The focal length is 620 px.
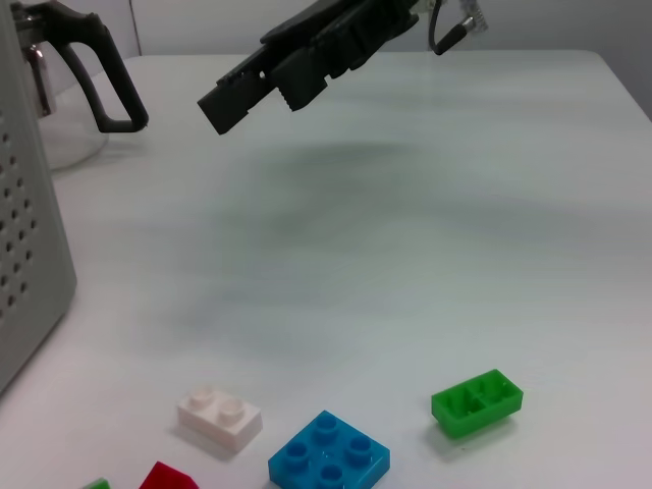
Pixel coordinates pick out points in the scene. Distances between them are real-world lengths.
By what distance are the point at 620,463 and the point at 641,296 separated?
4.35 inches

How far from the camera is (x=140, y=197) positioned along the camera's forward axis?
44.0cm

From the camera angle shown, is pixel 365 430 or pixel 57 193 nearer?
pixel 365 430

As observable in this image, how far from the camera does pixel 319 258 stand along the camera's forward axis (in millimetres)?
354

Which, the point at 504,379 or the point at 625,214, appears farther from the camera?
the point at 625,214

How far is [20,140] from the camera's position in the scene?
27.1cm

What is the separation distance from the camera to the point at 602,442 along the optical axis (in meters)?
0.23

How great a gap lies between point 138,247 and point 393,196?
0.17 metres

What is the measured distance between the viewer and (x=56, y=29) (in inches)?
17.91

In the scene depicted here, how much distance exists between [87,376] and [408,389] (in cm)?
14.3

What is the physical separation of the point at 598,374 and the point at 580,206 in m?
0.16

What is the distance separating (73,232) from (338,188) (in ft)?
0.58

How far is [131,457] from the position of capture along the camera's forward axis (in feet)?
0.78

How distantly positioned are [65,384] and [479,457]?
178 millimetres

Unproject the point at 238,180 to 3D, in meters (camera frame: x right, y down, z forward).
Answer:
(-0.059, -0.050, 0.453)

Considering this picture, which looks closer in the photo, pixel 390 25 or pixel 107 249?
pixel 390 25

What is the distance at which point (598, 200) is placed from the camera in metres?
0.39

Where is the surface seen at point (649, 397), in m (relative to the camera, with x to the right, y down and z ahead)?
(0.131, 0.060, 0.250)

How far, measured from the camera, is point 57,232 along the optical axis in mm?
300

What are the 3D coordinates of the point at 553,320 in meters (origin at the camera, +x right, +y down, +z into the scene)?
(0.110, 0.034, 0.295)

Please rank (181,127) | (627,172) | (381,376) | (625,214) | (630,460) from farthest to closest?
(181,127) → (627,172) → (625,214) → (381,376) → (630,460)

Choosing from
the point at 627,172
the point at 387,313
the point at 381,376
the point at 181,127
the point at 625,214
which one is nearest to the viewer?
the point at 381,376

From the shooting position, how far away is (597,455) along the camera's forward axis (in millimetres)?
227
